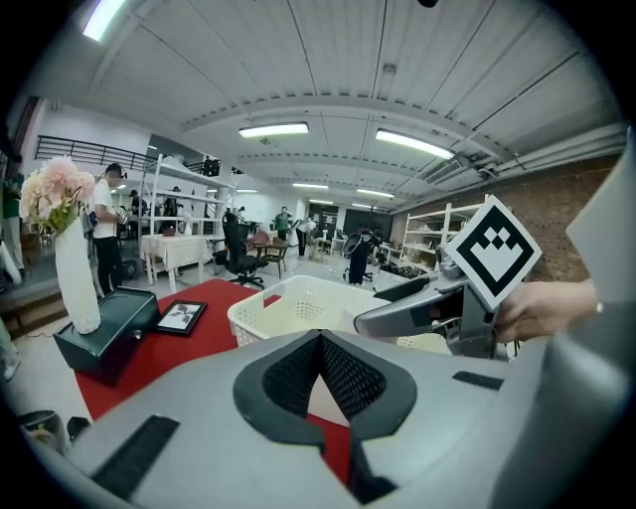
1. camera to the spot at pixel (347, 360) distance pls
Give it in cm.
about 7.1 centimeters
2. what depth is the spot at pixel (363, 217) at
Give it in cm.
about 357.5 centimeters
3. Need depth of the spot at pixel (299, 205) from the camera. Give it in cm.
about 489.6 centimeters
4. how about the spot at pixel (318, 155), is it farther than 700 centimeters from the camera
no
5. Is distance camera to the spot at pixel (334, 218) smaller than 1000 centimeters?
yes
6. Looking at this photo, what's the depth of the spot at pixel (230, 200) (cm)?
about 340.9 centimeters
